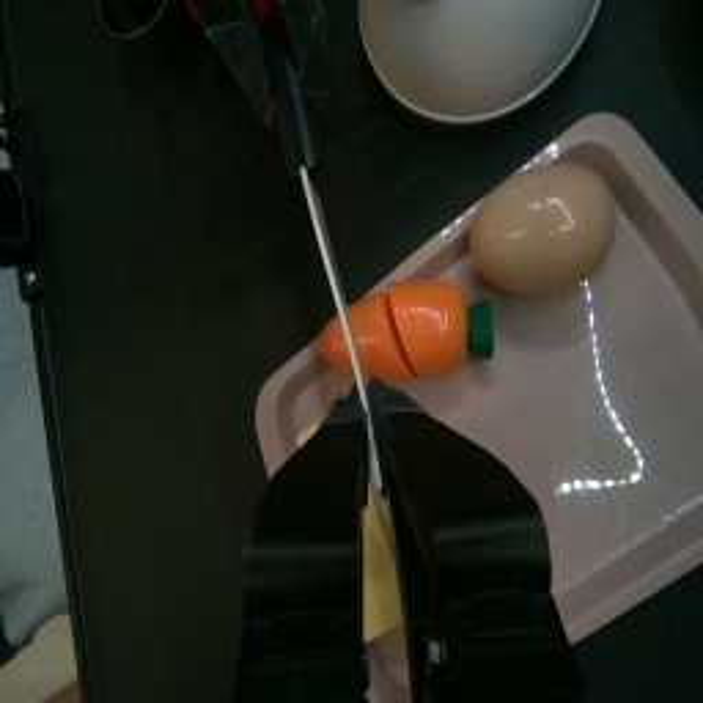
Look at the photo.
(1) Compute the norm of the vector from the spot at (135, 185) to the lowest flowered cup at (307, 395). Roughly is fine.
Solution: not in view
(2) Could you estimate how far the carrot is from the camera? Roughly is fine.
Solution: approx. 9 in
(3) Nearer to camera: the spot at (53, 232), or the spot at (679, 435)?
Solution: the spot at (679, 435)
